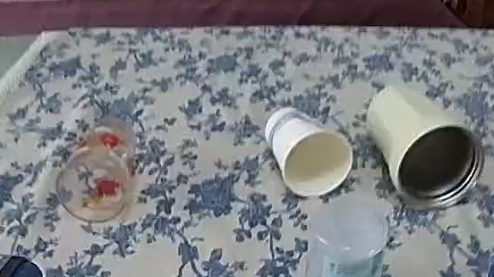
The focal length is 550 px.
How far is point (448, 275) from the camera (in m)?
0.431
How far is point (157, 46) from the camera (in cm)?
85.6
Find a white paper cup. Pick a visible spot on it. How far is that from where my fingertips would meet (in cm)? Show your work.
Where the fingertips would meet: pixel (266, 246), depth ≈ 13.1 cm
White paper cup: pixel (315, 159), depth ≈ 52.1 cm
Forward = object depth - fingertip depth = 52.1 - 13.1 = 39.0 cm
Right of the fingertips ≈ 4.6 cm
Down from the fingertips ≈ 1.8 cm
Total distance = sqrt(forward^2 + right^2 + down^2) = sqrt(39.0^2 + 4.6^2 + 1.8^2) = 39.3 cm
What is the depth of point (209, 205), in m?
0.516
